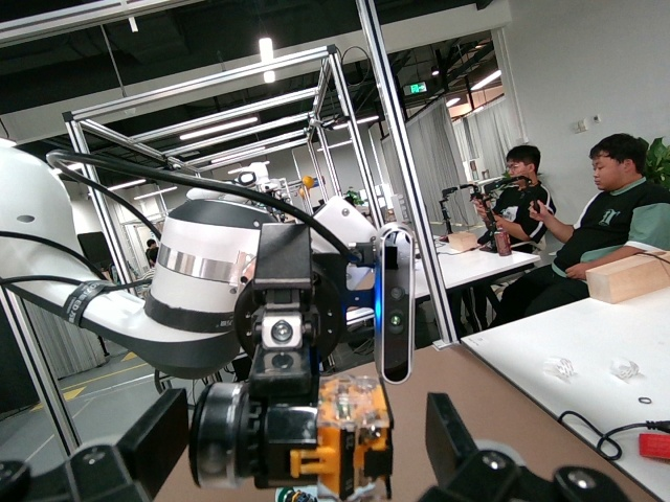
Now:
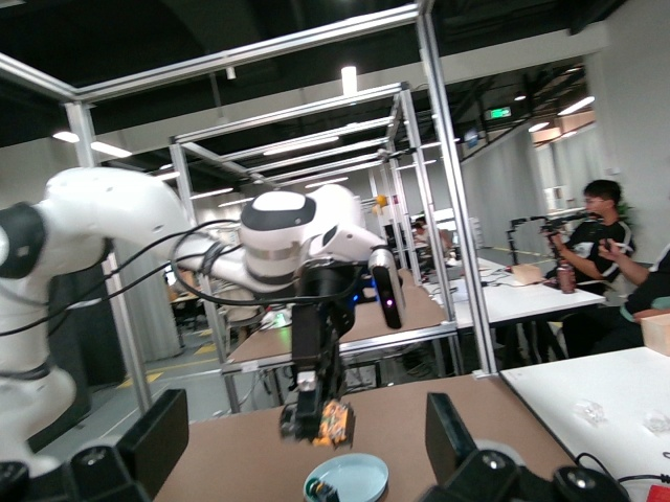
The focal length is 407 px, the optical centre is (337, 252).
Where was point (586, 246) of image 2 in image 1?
[512, 210]
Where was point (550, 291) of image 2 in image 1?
[487, 255]
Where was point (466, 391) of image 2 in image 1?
[431, 363]
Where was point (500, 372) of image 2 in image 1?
[461, 340]
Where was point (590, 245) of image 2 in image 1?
[515, 209]
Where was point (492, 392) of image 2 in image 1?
[457, 361]
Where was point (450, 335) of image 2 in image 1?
hidden
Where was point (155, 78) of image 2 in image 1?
[33, 29]
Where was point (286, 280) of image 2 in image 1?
moved
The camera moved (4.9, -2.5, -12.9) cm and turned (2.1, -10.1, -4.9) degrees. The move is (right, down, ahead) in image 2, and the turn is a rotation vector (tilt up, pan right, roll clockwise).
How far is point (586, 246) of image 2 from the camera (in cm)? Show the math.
In image 1: (512, 210)
Lens distortion: small
Without the rotation = (512, 210) rotated by (-2.1, 10.1, 4.9) degrees = (607, 241)
Shift in x = 607 − 586 = 21 px
Pixels from centre = 607 − 337 = 270 px
Depth = (focal length × move right − pixels from centre × move ahead) ÷ shift = (407 × 4.9 − 270 × (-12.9)) ÷ 21 = (1994.3 − (-3483)) ÷ 21 = 5477.3 ÷ 21 = 260.8 cm
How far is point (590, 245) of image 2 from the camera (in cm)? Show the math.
In image 1: (515, 209)
Lens distortion: small
Without the rotation = (515, 209) rotated by (-2.1, 10.1, 4.9) degrees = (611, 241)
Shift in x = 611 − 590 = 21 px
Pixels from centre = 611 − 337 = 274 px
Depth = (focal length × move right − pixels from centre × move ahead) ÷ shift = (407 × 4.9 − 274 × (-12.9)) ÷ 21 = (1994.3 − (-3534.6)) ÷ 21 = 5528.9 ÷ 21 = 263.3 cm
